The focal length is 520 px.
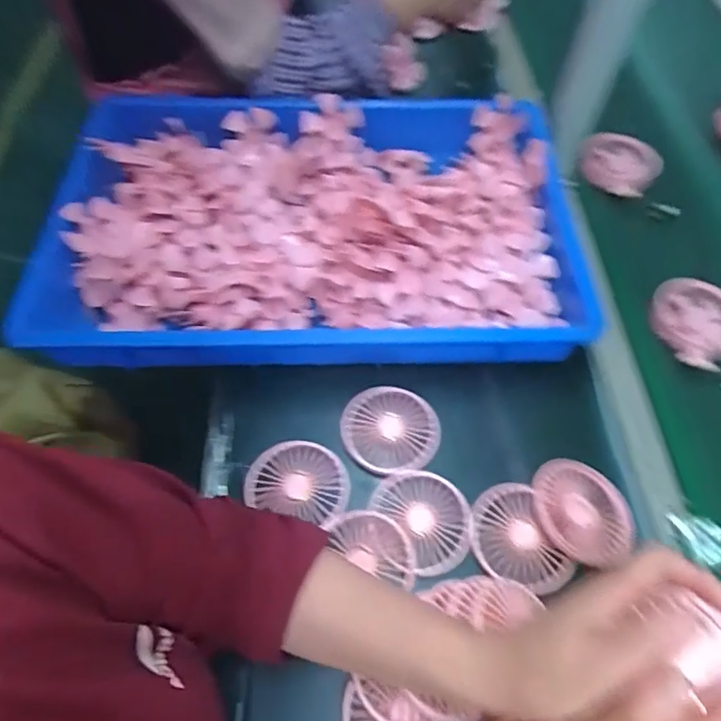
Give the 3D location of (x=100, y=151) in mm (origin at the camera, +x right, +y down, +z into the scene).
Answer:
(-302, -244, 614)

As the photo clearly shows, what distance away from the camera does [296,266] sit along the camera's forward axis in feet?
1.816

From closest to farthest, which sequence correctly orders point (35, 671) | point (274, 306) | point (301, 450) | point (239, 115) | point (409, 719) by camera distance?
point (35, 671) < point (409, 719) < point (301, 450) < point (274, 306) < point (239, 115)

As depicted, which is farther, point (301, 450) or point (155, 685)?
point (301, 450)

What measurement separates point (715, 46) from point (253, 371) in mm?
656

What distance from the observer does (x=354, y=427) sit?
499 millimetres

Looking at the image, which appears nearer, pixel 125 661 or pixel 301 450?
pixel 125 661

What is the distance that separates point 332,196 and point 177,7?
319 mm

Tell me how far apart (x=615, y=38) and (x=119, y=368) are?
650mm

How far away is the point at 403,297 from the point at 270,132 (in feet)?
1.013

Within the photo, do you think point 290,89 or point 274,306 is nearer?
point 274,306

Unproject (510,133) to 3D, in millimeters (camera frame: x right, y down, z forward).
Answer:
(192, -290, 653)

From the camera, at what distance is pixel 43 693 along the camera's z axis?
0.210 metres

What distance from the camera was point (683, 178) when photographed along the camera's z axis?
660 mm

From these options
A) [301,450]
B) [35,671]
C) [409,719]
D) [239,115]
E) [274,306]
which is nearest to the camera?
[35,671]

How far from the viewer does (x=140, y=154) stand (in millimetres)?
634

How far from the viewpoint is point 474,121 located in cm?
65.1

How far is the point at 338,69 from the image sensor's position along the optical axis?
2.225 ft

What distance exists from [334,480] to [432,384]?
0.146 m

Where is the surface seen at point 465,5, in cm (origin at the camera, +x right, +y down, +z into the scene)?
(16.9, -57.2, 82.4)

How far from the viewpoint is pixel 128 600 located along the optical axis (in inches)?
10.30

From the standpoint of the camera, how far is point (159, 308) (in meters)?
0.542

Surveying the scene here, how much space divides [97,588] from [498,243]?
472 mm
